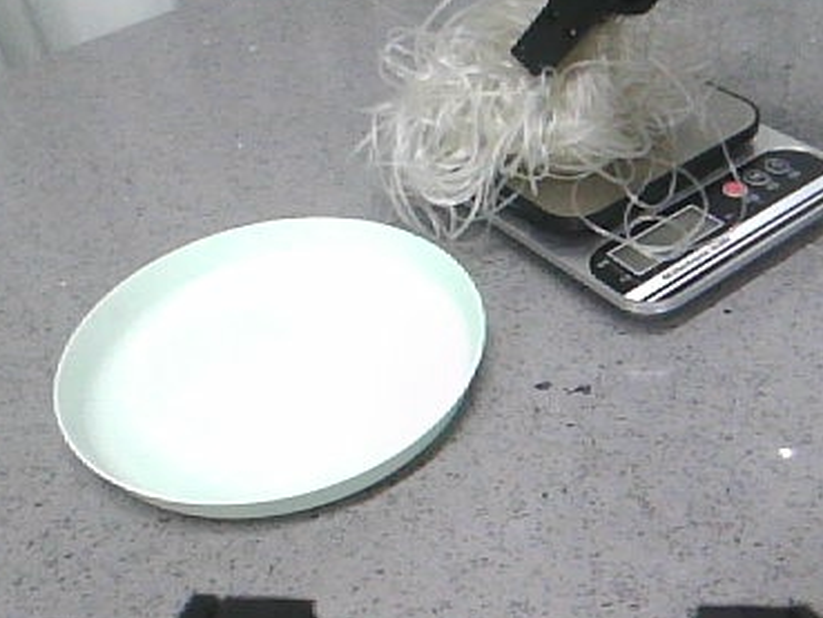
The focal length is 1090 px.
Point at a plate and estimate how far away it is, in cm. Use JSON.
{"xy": [275, 364], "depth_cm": 48.6}
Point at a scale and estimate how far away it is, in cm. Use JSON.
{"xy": [737, 186], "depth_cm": 52.2}
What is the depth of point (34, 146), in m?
0.653
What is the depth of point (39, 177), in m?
0.628
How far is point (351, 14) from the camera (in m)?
0.747
